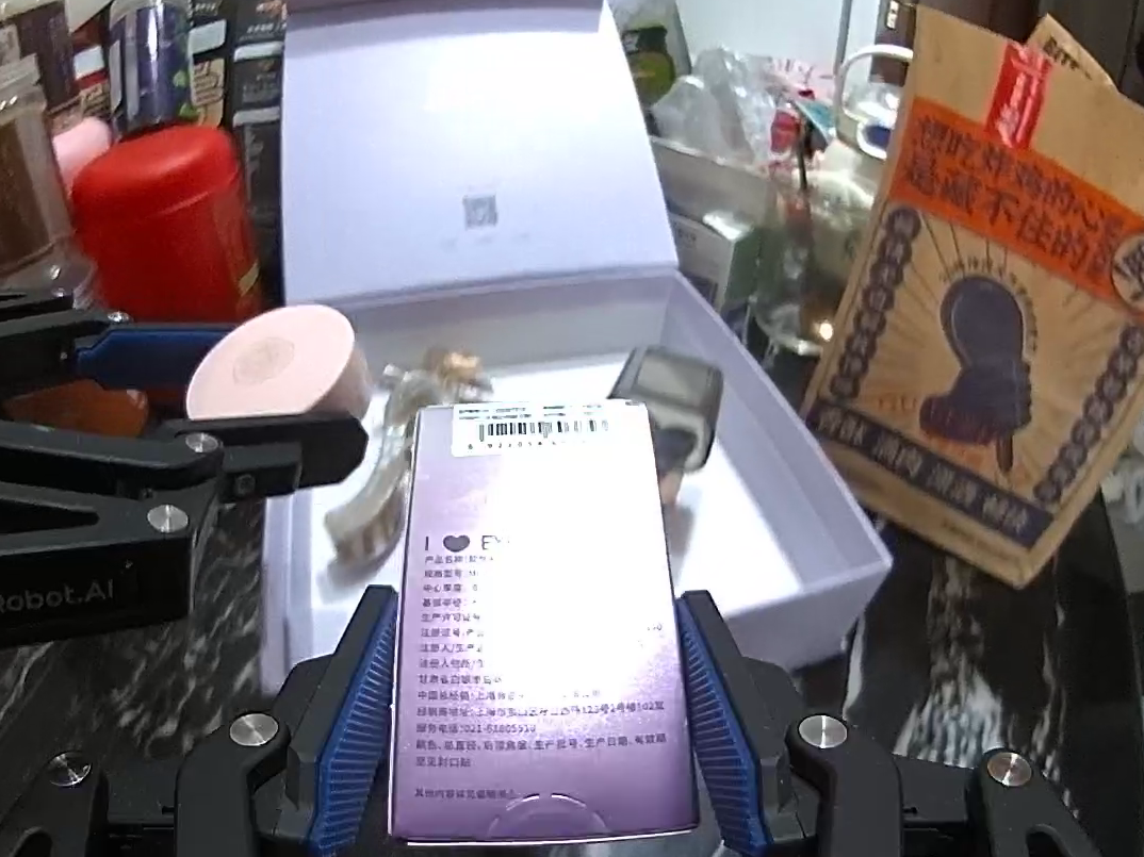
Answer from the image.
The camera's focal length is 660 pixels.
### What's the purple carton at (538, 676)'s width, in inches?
About 1.9 in

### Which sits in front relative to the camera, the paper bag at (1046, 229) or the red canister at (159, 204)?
The paper bag

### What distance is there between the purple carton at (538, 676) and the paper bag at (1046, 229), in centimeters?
About 24.4 cm

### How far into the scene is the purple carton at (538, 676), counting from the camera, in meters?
About 0.105 m

